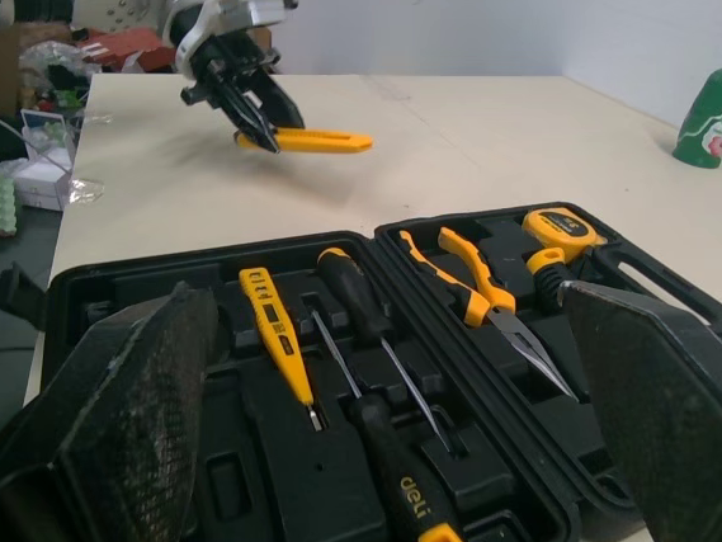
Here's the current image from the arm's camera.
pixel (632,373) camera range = 76 mm.
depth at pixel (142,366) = 64 mm.
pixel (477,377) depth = 239 mm.
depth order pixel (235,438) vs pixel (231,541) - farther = Pixel (235,438).
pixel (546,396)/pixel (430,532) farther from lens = Pixel (546,396).
